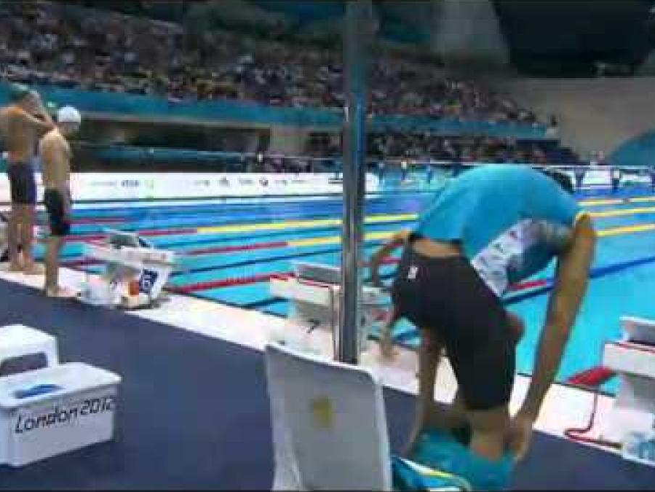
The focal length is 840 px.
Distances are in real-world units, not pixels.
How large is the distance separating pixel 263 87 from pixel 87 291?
1259 cm

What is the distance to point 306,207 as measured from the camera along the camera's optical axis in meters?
10.8

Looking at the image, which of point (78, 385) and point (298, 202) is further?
point (298, 202)

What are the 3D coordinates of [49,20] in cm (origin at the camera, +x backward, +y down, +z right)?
(-1725, -458, -567)

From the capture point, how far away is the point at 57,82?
14.8m

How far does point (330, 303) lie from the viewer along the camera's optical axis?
148 inches

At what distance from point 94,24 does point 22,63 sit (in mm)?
3306

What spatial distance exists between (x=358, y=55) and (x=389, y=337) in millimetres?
1237

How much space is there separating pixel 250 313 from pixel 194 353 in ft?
3.15

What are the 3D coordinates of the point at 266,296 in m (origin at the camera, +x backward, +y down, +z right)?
(-5.35, 0.32, -0.39)

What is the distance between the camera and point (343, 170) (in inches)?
126

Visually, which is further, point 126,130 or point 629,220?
point 126,130

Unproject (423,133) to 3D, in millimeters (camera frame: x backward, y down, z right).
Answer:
(-11657, -1566, 1329)

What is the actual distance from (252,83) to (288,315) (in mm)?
13578

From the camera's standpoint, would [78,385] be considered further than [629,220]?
No

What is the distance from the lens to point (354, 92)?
3.10 meters

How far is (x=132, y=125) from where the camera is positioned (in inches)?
606

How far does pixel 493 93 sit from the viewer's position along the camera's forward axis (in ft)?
38.0

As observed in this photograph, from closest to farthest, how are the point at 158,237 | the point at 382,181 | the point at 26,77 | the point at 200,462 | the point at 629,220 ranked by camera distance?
the point at 200,462 < the point at 382,181 < the point at 158,237 < the point at 629,220 < the point at 26,77

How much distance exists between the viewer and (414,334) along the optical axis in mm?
3997

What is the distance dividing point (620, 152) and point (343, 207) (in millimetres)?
19080

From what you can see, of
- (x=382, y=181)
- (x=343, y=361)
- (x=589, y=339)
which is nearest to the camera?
(x=343, y=361)

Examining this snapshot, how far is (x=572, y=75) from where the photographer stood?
22.2 m
